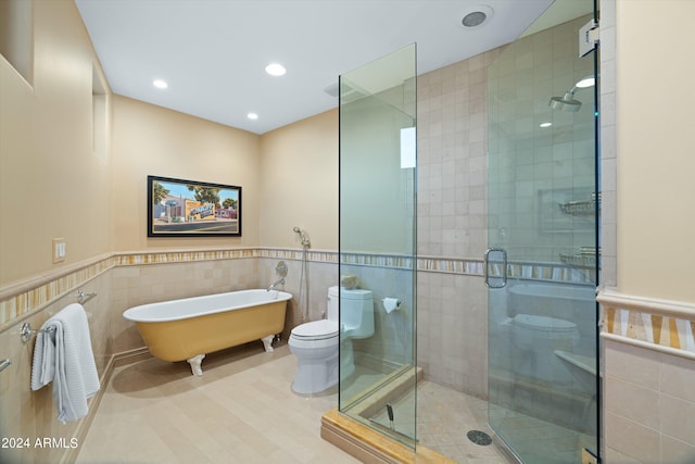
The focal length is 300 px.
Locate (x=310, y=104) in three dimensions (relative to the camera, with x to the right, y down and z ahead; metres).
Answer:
(-0.41, -1.39, 3.25)

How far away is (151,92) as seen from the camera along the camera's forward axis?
2.94 metres

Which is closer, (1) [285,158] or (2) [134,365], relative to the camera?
(2) [134,365]

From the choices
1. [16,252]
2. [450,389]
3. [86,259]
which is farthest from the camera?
[450,389]

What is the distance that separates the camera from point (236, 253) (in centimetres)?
391

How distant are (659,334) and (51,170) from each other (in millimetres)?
2548

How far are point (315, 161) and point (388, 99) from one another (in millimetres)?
1678

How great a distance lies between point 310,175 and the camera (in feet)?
11.7

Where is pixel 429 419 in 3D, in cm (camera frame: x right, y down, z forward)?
(57, 130, 206)

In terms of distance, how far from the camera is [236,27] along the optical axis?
2016 mm

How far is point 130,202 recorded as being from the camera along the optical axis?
3.08 metres

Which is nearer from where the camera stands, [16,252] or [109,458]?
[16,252]

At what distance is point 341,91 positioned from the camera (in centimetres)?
203

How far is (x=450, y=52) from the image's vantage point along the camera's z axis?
2.30 m

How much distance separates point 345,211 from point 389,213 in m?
0.32

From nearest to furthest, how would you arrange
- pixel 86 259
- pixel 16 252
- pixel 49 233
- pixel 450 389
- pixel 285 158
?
pixel 16 252 → pixel 49 233 → pixel 86 259 → pixel 450 389 → pixel 285 158

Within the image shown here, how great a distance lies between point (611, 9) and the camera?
1076mm

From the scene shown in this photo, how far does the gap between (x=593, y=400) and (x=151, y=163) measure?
13.2 feet

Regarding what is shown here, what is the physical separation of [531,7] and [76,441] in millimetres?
3754

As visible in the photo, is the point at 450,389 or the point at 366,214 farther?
the point at 450,389

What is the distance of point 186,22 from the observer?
1.96 metres

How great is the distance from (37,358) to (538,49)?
9.59 ft

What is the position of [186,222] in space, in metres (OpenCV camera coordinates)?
(-1.87, -0.11, 3.46)
